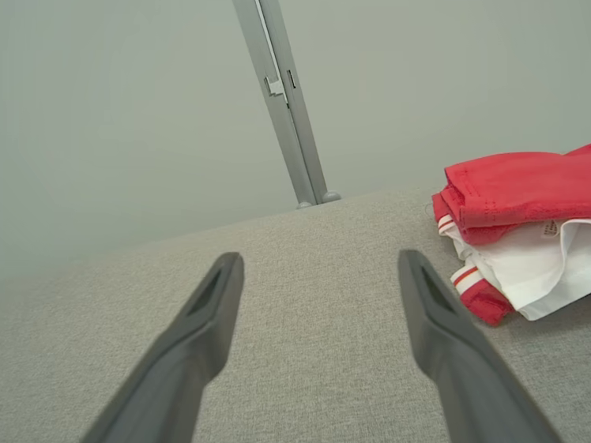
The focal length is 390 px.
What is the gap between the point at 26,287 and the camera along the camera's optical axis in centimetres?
55.2

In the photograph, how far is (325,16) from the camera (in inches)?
25.97

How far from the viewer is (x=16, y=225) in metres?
0.890

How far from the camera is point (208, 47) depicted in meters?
0.693

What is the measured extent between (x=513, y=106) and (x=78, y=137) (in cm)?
83.9

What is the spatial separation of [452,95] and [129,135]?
0.620 meters

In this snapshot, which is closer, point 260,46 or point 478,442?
point 478,442

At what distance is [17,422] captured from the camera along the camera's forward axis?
1.025ft

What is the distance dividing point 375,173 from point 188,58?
41.1cm

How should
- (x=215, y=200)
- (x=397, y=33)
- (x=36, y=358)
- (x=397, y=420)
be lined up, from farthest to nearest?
(x=215, y=200), (x=397, y=33), (x=36, y=358), (x=397, y=420)

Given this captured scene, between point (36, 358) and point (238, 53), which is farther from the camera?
point (238, 53)

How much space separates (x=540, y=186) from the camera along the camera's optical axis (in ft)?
0.822

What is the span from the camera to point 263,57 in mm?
694

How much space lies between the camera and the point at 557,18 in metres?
0.628

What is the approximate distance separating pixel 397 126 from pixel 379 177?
10.5cm

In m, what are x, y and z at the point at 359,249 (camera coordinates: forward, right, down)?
(0.371, 0.062, 0.027)

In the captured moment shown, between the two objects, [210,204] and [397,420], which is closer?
[397,420]

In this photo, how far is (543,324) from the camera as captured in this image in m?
0.243

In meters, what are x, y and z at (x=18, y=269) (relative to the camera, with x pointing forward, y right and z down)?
(0.946, -0.675, 0.118)

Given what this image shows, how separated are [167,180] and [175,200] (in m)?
0.047

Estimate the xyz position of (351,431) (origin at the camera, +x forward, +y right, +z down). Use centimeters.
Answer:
(22.3, 3.3, 12.4)

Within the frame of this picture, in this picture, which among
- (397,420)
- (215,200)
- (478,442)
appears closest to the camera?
(478,442)

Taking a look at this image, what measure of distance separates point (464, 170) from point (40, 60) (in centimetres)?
77.3
